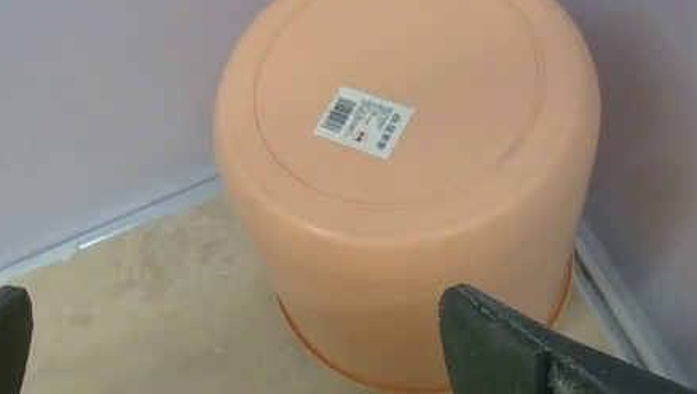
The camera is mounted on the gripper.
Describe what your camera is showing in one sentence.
A peach plastic bucket with a barcode sticker on its base stands upside down on a tan surface in a corner between pale walls, with dark gripper fingers at the lower edges of the view.

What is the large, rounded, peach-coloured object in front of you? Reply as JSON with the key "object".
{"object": "upside-down bucket"}

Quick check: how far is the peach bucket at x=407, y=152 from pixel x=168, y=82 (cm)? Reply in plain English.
I'd say 26.9 cm.

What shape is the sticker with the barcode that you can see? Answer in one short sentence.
The sticker is rectangular.

